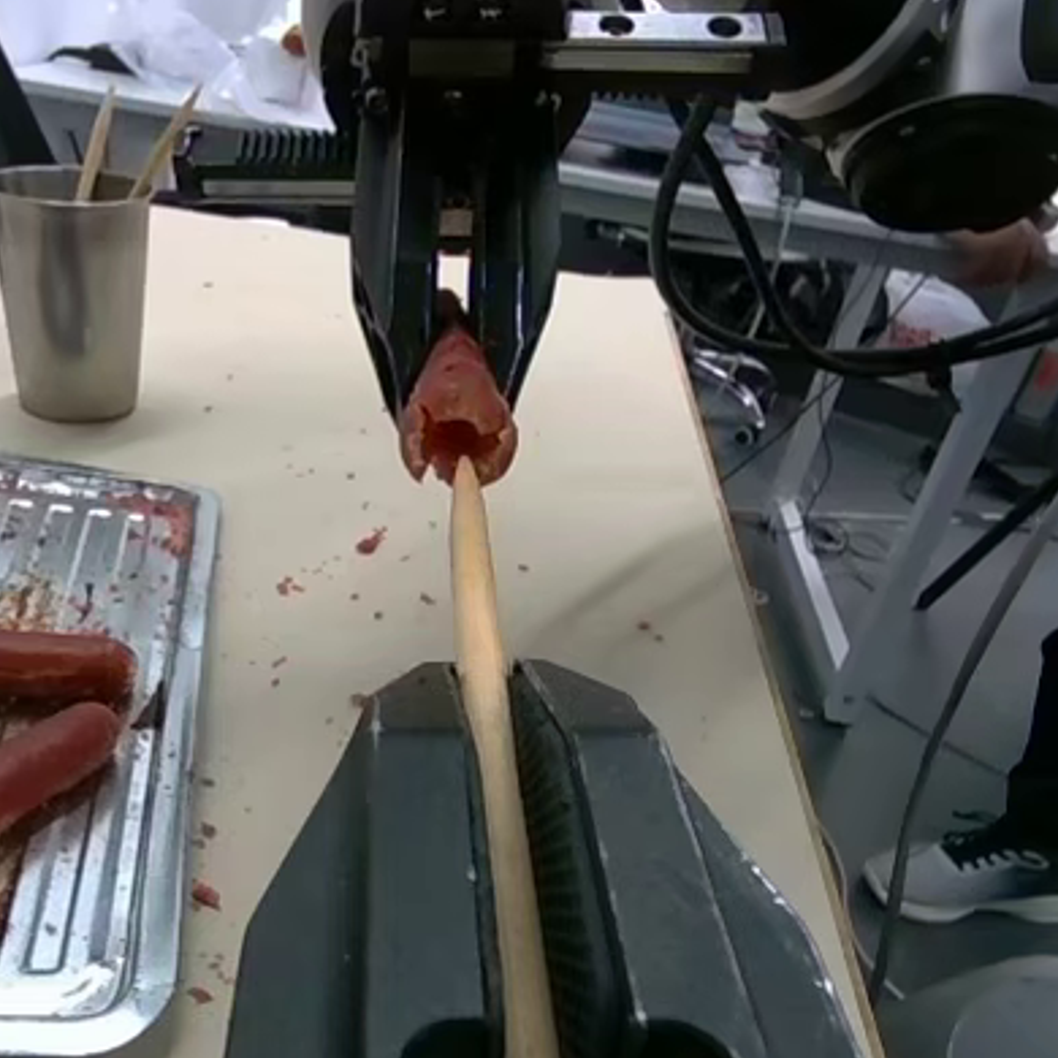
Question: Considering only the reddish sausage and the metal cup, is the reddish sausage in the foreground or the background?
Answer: The foreground.

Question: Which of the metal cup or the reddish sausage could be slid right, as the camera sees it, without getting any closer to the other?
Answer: The reddish sausage.

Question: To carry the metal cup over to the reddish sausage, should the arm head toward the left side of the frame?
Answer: No.

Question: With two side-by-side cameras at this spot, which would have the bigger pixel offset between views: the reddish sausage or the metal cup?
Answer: The reddish sausage.

